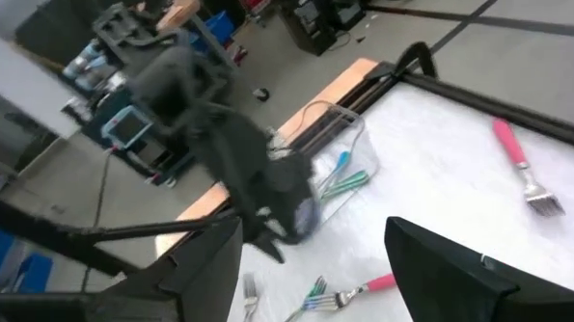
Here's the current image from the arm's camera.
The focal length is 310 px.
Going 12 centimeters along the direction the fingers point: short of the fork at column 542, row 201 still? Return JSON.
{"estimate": true}
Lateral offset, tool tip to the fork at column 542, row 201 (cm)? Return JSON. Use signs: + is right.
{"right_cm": 31.5}
